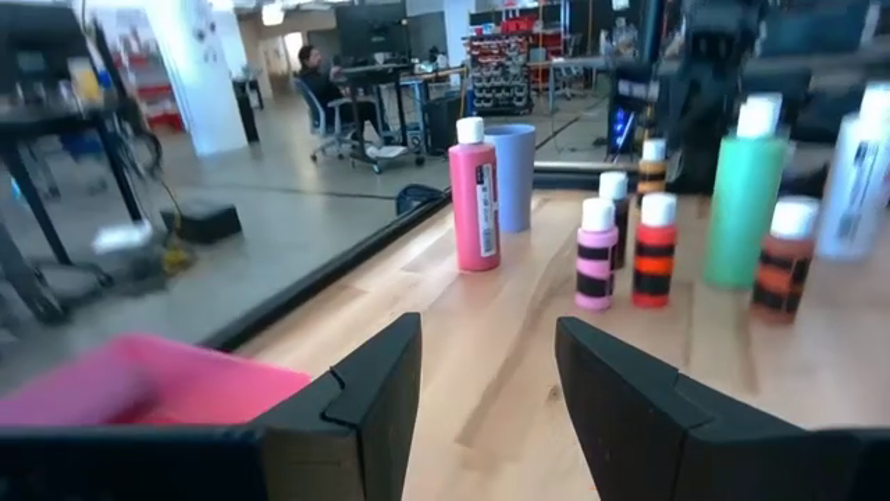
With the gripper at the image centre, which of its sides is more likely to bump the white cap at pixel x=659, y=202, left or right?
[1] left [2] right
-> 2
To grab the white cap at pixel x=659, y=202, should the gripper move toward the left or right side of the image?
[1] left [2] right
-> 2
